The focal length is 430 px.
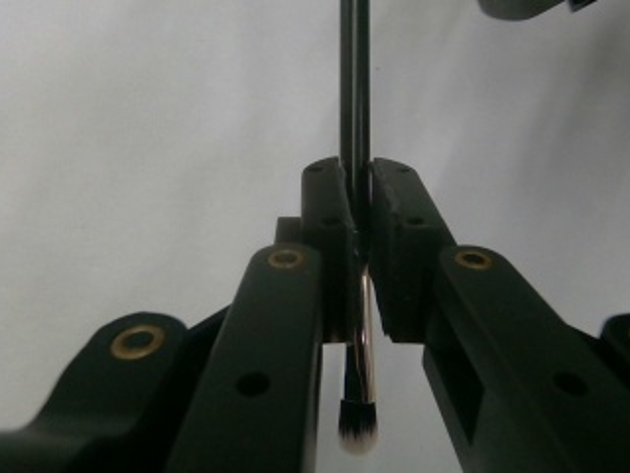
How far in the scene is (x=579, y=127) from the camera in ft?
0.639

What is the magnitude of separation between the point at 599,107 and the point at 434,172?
0.304 feet

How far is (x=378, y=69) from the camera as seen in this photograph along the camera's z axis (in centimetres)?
19.3

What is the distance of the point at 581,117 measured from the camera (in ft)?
0.644

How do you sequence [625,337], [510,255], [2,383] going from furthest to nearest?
[510,255], [2,383], [625,337]

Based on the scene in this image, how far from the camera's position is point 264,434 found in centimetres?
4.7

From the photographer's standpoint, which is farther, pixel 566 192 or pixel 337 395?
pixel 566 192

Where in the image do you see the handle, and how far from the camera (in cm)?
(353, 89), 11.1 cm

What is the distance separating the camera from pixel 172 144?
0.177 meters

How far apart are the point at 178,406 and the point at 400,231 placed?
4.9 cm

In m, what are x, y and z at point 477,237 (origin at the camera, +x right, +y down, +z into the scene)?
(0.069, 0.000, 0.178)

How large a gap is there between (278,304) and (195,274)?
10.5 centimetres

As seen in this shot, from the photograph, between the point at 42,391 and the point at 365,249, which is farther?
the point at 42,391

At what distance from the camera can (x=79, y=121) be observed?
17.6 cm

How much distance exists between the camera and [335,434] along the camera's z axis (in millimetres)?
156

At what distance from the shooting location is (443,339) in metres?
0.081

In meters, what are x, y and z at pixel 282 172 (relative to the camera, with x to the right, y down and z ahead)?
(-0.013, -0.026, 0.178)

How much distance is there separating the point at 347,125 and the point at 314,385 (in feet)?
0.239
